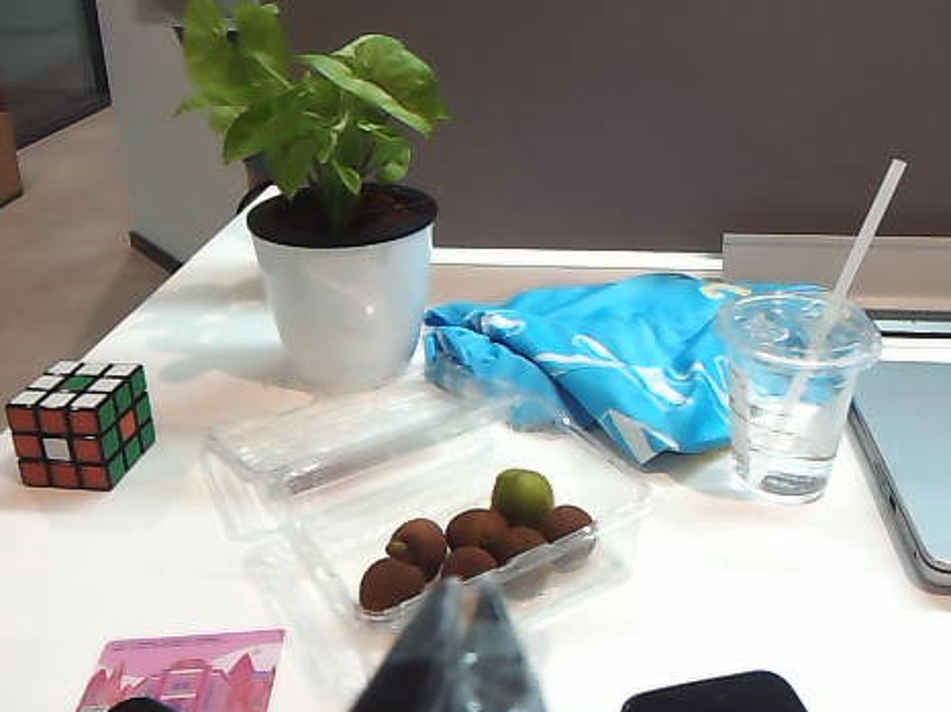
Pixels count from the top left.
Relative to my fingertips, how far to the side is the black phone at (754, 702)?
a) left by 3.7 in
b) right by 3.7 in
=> b
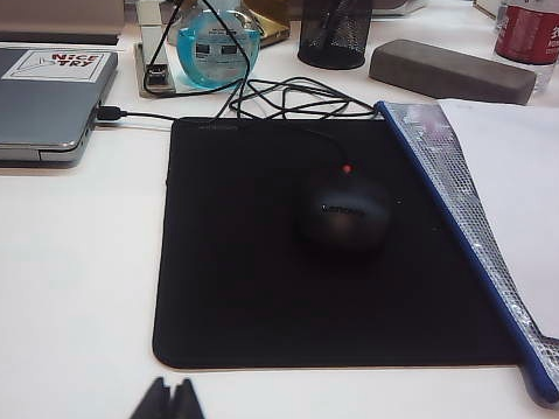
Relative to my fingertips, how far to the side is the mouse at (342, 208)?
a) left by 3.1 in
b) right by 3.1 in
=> b
